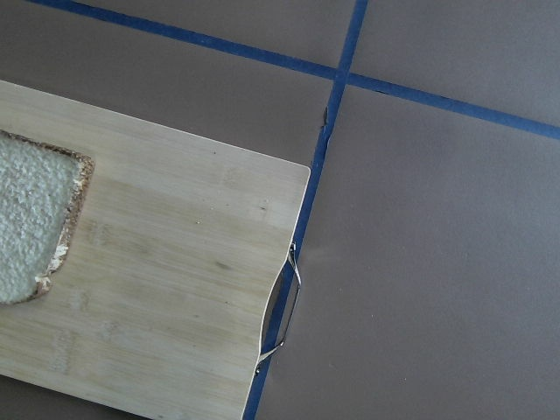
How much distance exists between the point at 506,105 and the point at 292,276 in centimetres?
23.6

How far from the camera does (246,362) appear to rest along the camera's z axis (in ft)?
1.113

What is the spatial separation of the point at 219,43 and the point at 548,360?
0.397 m

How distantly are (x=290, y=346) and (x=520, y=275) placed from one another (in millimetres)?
209

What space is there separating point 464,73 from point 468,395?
0.919 feet

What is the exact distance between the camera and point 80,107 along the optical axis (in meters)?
0.345

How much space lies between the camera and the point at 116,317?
341 millimetres

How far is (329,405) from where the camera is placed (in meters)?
0.352

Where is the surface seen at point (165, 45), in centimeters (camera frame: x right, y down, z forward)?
(-10.0, -14.2, 35.2)

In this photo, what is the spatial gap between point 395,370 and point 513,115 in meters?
0.243

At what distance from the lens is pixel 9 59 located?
35.6 cm

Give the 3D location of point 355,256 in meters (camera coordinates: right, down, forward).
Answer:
(0.065, 0.042, 0.351)

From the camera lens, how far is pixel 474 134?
1.145 feet

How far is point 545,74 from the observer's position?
34.8cm

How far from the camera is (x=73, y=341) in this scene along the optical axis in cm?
34.1

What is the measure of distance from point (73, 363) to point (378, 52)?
0.372 metres

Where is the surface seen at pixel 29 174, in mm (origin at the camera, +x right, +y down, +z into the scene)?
(-213, -29, 341)

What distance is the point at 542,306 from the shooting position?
35.0 centimetres
